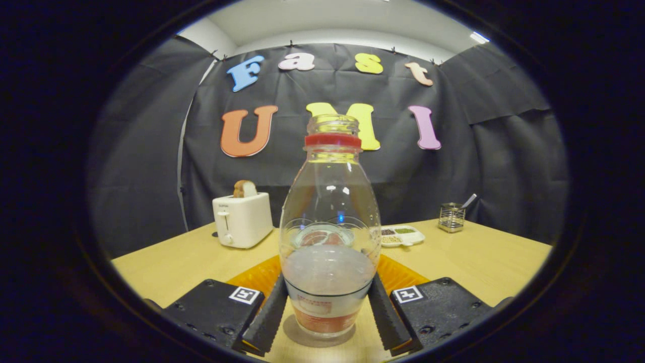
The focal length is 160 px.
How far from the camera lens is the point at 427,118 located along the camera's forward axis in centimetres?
72.7

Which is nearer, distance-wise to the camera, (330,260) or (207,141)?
(330,260)

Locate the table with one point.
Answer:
(478, 257)

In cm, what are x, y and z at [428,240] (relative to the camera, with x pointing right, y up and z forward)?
(28.8, -17.1, 38.5)

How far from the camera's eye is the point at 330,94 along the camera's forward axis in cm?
72.5

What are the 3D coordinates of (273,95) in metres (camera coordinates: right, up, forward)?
(-0.285, 0.563, 0.709)

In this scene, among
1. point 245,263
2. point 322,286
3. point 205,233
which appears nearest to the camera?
point 322,286

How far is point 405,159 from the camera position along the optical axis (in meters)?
0.710

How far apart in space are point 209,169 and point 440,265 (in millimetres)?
975

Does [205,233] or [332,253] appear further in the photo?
[205,233]

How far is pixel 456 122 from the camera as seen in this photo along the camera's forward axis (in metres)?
0.734

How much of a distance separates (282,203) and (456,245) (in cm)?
65.6

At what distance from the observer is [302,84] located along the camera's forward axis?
28.29 inches

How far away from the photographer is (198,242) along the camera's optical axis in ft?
1.186

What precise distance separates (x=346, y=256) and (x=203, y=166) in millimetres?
887

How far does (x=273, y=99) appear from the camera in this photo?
0.709m

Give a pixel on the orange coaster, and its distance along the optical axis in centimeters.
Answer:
(254, 276), 8.8 centimeters

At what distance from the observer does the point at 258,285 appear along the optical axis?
7.9 centimetres

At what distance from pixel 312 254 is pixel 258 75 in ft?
3.656
